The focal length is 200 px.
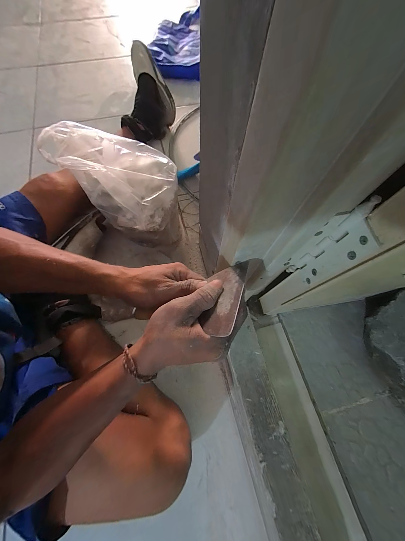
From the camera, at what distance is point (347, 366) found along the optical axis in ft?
1.423

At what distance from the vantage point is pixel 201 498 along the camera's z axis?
346 mm

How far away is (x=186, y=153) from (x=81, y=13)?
1136 millimetres

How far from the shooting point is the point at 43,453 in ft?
0.649

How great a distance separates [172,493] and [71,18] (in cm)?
186.7

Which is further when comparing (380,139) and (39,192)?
(39,192)

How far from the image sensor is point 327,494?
0.337 m

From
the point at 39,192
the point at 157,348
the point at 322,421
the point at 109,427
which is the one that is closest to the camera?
the point at 157,348

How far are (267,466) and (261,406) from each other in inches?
3.19

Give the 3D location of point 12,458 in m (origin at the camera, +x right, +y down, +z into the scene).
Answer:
(-0.193, 0.190, 0.203)

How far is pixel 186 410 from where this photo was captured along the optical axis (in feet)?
1.235

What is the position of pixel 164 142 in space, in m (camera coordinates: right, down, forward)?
(-0.127, -0.425, 0.667)

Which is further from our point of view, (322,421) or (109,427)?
(322,421)

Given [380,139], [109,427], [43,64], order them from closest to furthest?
[380,139] < [109,427] < [43,64]

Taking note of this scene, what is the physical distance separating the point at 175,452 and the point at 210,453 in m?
0.133

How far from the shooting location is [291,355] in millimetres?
429

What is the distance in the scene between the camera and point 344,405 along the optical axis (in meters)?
0.404

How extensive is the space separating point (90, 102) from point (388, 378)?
1210 mm

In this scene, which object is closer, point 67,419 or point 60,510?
point 67,419

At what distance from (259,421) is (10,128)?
3.564ft

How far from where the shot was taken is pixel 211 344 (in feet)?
0.580

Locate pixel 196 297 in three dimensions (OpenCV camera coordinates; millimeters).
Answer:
(-6, 26, 196)

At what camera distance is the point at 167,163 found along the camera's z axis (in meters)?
0.447
